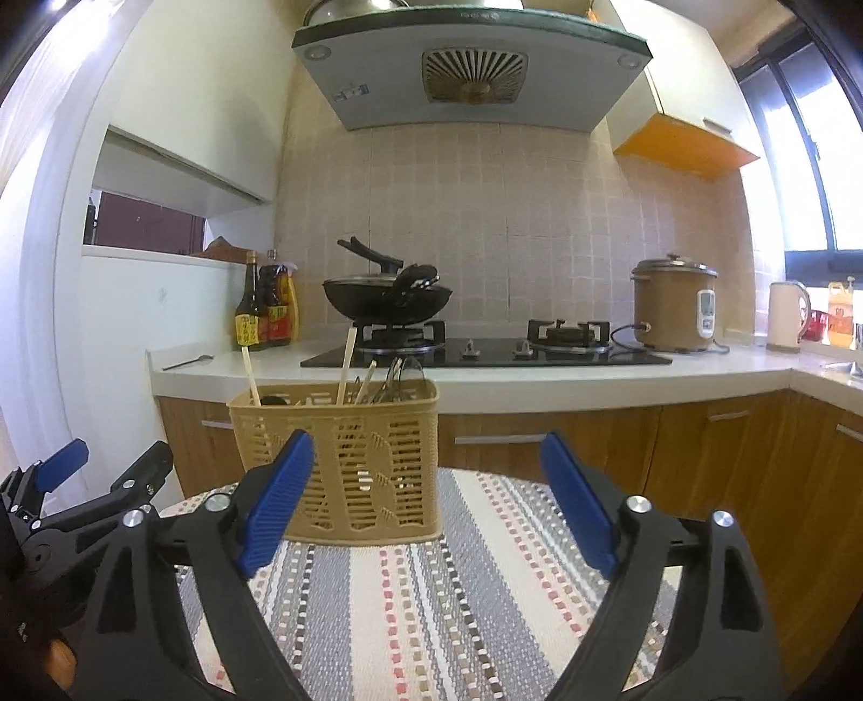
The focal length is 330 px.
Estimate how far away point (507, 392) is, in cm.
47.4
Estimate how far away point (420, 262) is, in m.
1.047
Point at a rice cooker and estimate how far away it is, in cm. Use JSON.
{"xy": [675, 308], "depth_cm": 69.5}
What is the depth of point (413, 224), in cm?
103.1
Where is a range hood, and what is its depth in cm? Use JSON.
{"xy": [470, 70], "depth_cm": 68.1}
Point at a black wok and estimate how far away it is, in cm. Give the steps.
Pixel: (386, 300)
Edges: (345, 276), (440, 310)
Apparent size = √((440 − 345)² + (310 − 276)²) = 101 px
Physical size ≈ 22.4 cm
Distance = focal length × physical size ÷ apparent size = 330 × 22.4 ÷ 101 = 73.2 cm
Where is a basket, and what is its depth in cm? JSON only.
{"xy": [372, 459], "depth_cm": 26.0}
